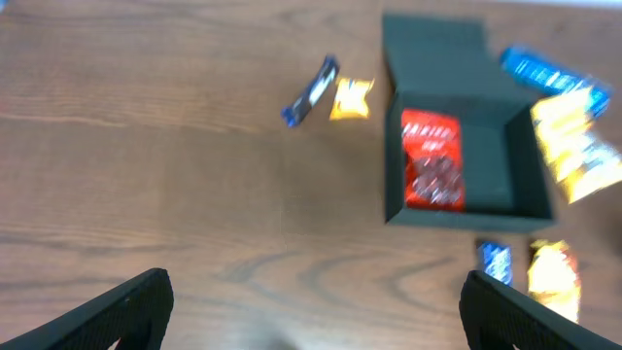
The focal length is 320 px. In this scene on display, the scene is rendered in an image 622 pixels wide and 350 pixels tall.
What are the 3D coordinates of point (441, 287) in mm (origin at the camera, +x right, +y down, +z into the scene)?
(174, 152, 428)

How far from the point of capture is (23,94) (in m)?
0.518

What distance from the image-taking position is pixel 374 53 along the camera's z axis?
0.570m

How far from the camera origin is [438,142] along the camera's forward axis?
1.523 feet

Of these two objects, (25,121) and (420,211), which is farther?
(25,121)

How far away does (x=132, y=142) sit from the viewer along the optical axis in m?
0.492

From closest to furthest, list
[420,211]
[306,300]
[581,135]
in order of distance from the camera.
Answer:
[420,211], [306,300], [581,135]

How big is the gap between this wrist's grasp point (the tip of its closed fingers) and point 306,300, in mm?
348

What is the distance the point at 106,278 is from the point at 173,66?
1.159ft

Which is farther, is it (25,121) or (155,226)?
(25,121)

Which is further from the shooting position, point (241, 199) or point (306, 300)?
point (241, 199)

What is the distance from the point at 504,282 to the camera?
1.373ft

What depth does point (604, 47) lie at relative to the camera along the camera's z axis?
0.593 m

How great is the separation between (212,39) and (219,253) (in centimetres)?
38.4

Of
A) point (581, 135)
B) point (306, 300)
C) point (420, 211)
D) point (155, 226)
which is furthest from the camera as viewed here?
point (581, 135)

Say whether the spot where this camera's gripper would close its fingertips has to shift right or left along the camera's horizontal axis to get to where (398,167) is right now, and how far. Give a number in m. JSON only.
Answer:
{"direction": "right", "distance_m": 0.114}

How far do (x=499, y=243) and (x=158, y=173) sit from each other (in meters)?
0.511

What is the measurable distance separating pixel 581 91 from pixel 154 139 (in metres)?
0.683

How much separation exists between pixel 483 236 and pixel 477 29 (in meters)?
0.401

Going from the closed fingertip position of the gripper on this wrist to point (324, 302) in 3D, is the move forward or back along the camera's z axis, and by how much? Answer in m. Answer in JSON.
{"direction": "forward", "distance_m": 0.321}

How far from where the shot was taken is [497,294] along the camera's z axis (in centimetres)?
7.7

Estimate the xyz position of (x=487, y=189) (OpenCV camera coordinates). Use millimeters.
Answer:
(265, 21, 480)

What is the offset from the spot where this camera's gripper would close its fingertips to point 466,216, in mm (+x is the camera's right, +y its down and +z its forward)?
(187, 16, 289)

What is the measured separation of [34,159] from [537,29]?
0.907 meters

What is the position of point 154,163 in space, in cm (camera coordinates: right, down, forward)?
(-24.4, -1.8, 48.0)

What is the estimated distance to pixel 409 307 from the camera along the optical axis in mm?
418

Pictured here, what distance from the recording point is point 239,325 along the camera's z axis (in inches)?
15.91
